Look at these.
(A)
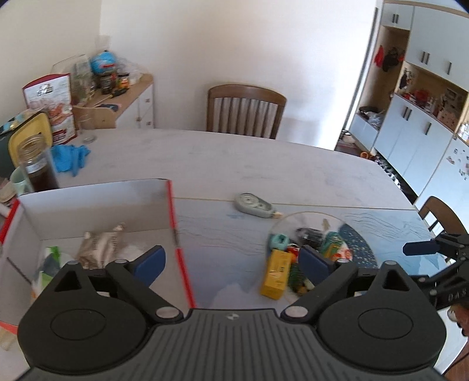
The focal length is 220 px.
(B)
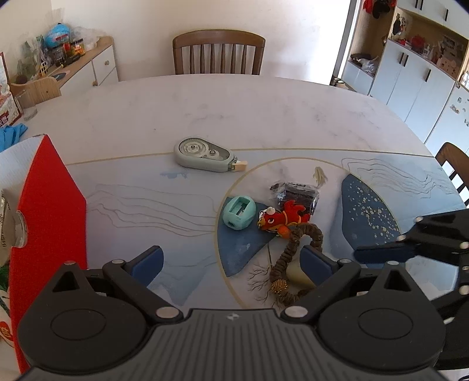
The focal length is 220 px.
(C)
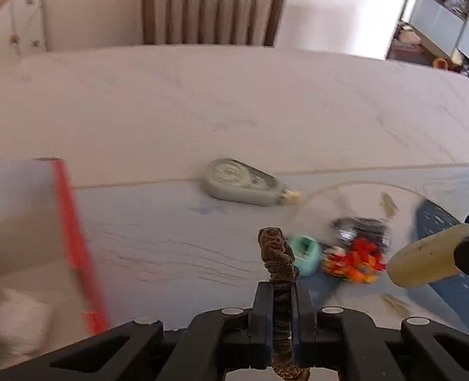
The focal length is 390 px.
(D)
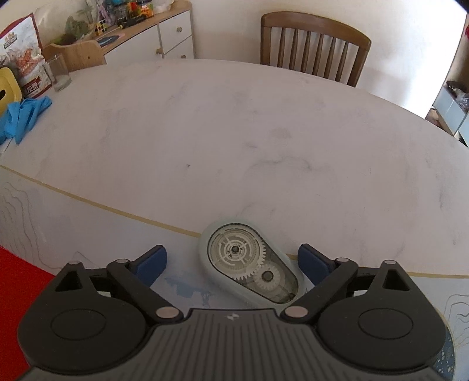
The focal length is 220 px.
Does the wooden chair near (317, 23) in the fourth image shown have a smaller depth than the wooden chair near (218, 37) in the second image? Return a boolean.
True
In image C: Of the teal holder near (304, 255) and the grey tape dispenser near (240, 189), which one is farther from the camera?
grey tape dispenser
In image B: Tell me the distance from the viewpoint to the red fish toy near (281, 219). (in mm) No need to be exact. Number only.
210
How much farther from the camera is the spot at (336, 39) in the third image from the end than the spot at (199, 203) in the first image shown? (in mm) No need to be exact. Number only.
506
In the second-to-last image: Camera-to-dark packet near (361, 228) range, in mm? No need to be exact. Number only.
338
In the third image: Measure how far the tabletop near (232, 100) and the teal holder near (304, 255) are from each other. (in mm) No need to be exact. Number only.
257
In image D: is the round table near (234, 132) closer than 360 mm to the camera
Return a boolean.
True
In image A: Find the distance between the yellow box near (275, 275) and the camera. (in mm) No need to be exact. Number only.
296
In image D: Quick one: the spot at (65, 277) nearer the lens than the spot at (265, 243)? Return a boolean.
True
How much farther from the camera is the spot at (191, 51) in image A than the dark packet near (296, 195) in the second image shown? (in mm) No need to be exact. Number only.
768
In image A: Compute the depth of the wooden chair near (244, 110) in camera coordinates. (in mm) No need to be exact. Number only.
1201
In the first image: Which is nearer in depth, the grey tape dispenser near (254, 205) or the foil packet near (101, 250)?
foil packet
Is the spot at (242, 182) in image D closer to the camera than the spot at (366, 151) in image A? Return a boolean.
True
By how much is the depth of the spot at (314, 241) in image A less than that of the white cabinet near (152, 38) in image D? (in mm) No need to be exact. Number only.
188
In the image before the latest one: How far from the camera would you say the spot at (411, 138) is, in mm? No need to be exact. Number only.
496
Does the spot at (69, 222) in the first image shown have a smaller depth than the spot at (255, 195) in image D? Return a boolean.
False
